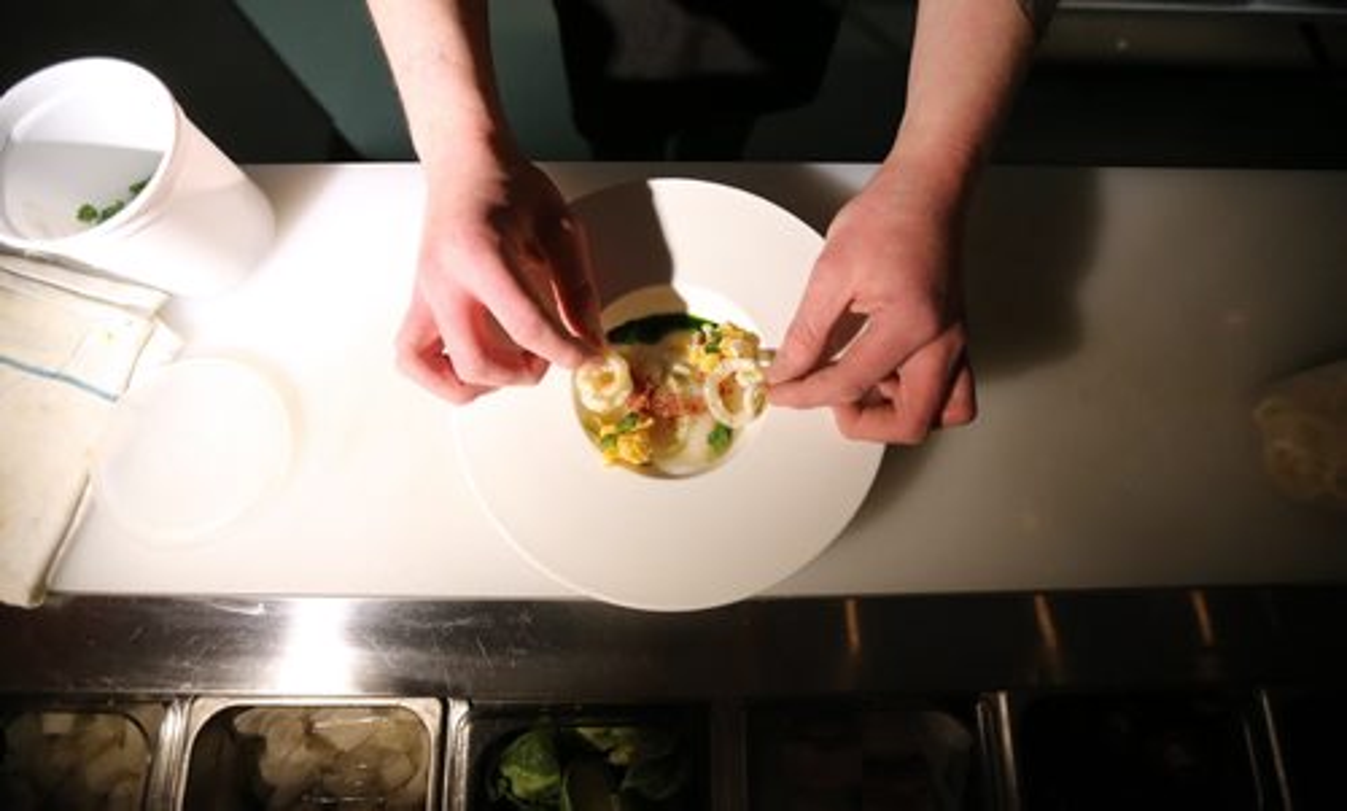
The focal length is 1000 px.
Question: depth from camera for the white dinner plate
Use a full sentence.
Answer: Looking through the camera, the white dinner plate is about 24.2 inches away.

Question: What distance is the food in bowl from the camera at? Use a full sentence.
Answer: The food in bowl has a depth from the camera of 26.3 inches.

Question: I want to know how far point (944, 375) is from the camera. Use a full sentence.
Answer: Relative to the camera, point (944, 375) sits at a depth of 23.1 inches.

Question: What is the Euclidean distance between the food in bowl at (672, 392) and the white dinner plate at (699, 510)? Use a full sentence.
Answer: The Euclidean distance from the food in bowl at (672, 392) to the white dinner plate at (699, 510) measures 3.6 inches.

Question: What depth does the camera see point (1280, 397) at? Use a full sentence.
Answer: The z-distance from the camera to point (1280, 397) is 26.8 inches.

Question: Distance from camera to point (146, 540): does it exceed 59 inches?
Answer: no

